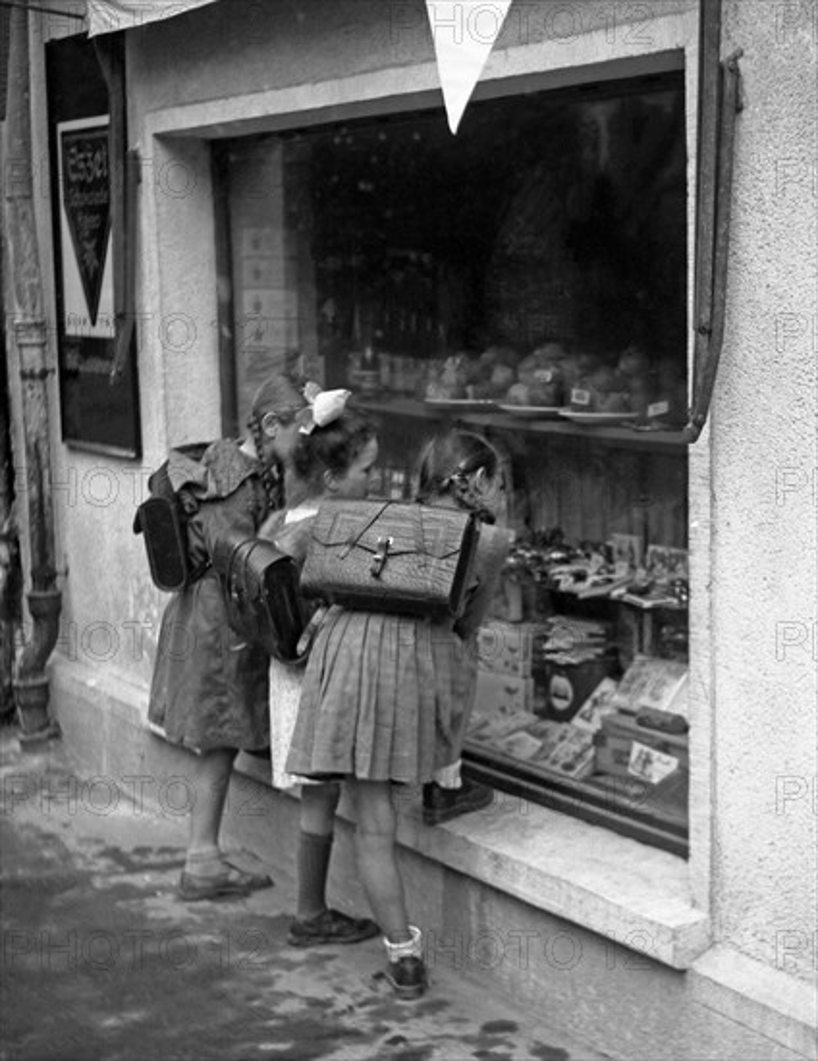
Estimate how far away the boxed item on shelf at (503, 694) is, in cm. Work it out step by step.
Edge pixels: (475, 691), (533, 691)
True size: about 19.5 cm
Size in pixels = 533 - 475 = 58 px
Focal length: about 1760 px
Depth = focal length * true size / size in pixels = 1760 * 19.5 / 58 = 591.7 cm
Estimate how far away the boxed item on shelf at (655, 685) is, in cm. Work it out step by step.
Edge pixels: (613, 697), (689, 697)
True size: about 23.4 cm
Size in pixels = 689 - 613 = 76 px
Depth = focal length * true size / size in pixels = 1760 * 23.4 / 76 = 541.9 cm
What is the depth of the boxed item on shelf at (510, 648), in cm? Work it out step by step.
Edge pixels: (478, 648), (539, 648)
True size: about 20.8 cm
Size in pixels = 539 - 478 = 61 px
Depth = focal length * true size / size in pixels = 1760 * 20.8 / 61 = 600.1 cm
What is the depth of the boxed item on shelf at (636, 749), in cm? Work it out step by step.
Edge pixels: (594, 749), (688, 749)
True size: about 28.4 cm
Size in pixels = 688 - 594 = 94 px
Depth = focal length * true size / size in pixels = 1760 * 28.4 / 94 = 531.7 cm
